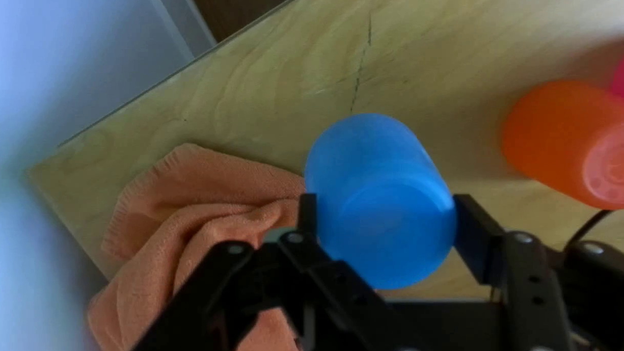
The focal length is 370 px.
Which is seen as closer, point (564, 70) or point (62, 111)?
point (564, 70)

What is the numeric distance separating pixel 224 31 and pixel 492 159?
3.146 ft

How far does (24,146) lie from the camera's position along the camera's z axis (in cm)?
37.9

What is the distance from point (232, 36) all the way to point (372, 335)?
0.917 feet

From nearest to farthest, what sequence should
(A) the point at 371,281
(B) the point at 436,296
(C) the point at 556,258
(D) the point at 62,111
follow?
(C) the point at 556,258 → (A) the point at 371,281 → (B) the point at 436,296 → (D) the point at 62,111

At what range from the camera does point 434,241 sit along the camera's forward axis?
0.152 metres

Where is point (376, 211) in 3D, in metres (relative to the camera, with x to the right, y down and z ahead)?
(0.026, 0.014, 0.149)

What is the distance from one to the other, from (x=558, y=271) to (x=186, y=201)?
29.0cm

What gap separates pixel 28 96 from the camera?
1.332 feet

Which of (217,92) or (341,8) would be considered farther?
(217,92)

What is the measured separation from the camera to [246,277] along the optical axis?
4.32 inches

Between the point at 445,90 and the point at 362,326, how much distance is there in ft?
0.794

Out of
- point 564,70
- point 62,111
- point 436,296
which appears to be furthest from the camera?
point 62,111

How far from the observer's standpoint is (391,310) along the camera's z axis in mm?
81

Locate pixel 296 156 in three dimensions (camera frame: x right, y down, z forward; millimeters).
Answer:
(-13, -16, 314)

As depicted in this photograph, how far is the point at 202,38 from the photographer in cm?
102.1

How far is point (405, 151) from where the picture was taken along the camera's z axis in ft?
0.540

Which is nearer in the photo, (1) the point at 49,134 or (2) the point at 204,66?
(2) the point at 204,66

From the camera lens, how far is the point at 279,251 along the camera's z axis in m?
0.120

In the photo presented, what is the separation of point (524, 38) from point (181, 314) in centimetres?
28.1

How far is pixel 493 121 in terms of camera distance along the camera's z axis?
11.15 inches

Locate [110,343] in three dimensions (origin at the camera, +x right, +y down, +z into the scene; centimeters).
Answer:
(-18.4, 15.3, 34.3)

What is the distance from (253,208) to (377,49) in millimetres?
160
